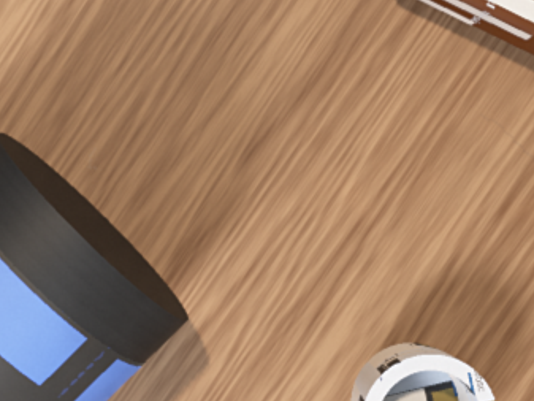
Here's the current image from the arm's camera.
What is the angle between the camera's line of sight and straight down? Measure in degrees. 2 deg
